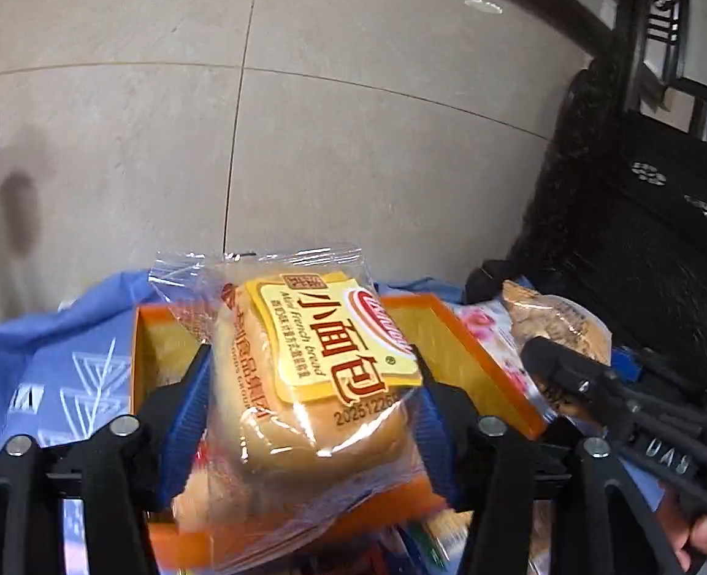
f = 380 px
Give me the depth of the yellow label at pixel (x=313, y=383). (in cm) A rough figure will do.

about 9 centimetres

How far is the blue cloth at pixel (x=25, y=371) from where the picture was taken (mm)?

about 309 millimetres

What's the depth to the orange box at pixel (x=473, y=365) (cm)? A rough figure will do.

about 39 centimetres

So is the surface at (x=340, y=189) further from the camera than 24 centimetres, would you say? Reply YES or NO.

YES

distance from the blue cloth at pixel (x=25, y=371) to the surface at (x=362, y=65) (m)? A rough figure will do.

about 0.56 metres

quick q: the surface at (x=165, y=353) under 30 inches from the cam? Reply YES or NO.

YES

